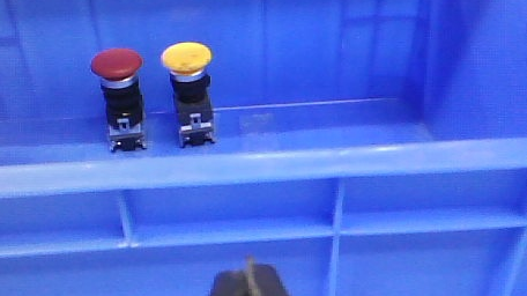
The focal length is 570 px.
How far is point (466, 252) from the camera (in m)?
0.198
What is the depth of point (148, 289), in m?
0.204
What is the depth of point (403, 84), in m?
0.511
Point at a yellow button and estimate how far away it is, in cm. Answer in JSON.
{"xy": [187, 59], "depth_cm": 43.6}
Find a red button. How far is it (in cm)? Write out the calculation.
Position in the image: (118, 65)
Endpoints: (91, 64), (142, 64)
Size in pixels = 142 − 91 = 51 px
Physical size ≈ 3.8 cm
Distance = focal length × physical size / size in pixels = 570 × 3.8 / 51 = 42.5 cm
